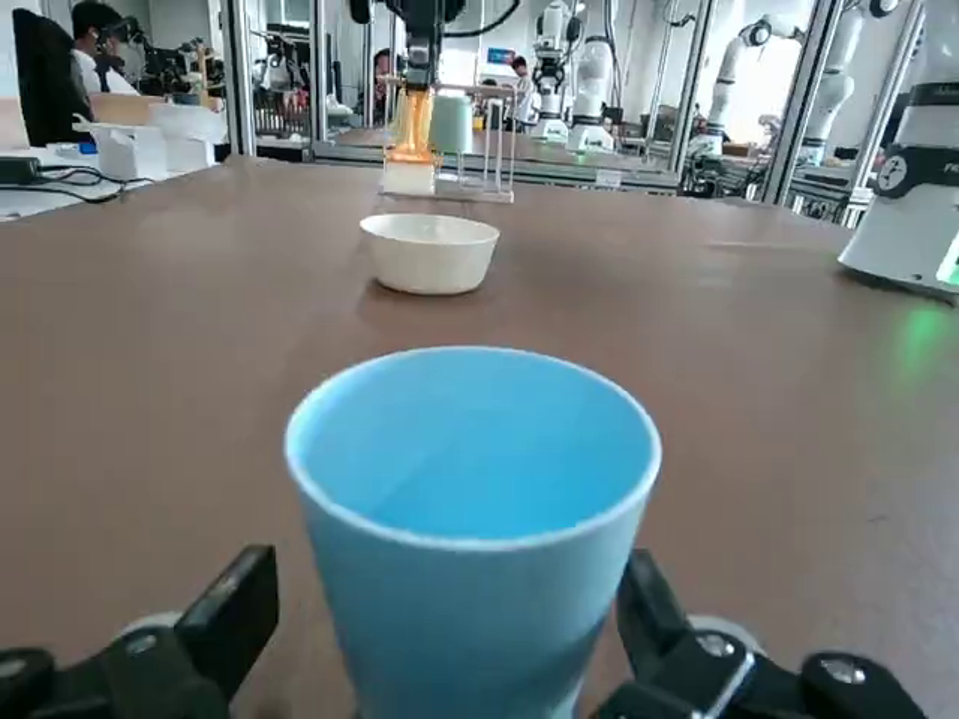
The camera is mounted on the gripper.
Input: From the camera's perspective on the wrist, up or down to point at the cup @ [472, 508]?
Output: Nudge it up.
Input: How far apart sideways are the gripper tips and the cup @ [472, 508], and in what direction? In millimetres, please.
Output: Best guess: 6 mm right.
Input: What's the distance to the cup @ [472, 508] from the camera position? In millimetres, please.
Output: Approximately 155 mm.
